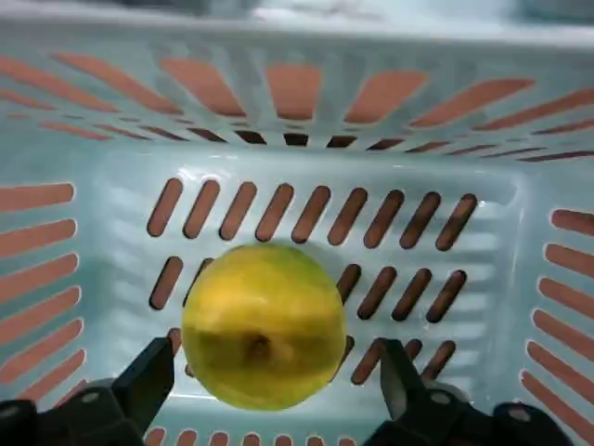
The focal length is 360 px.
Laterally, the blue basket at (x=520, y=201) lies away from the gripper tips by 13.7 cm to the right.
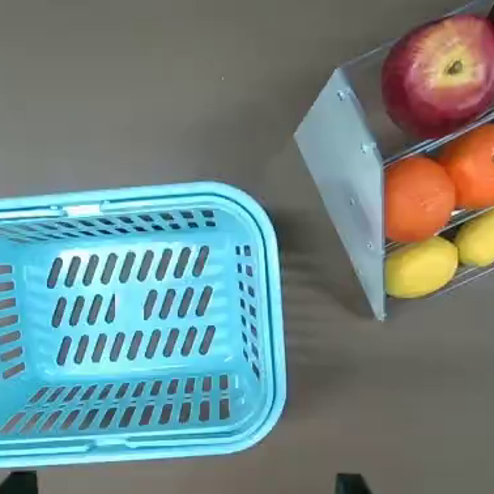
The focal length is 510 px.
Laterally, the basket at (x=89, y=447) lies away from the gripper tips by 11.0 cm to the left.
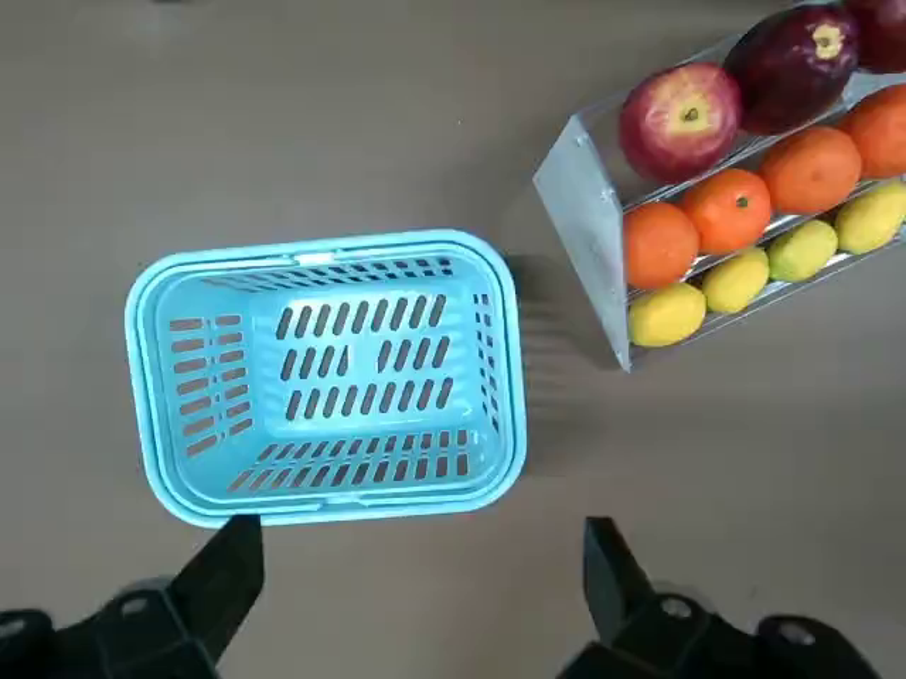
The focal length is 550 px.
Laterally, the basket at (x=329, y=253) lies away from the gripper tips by 9.9 cm to the left.
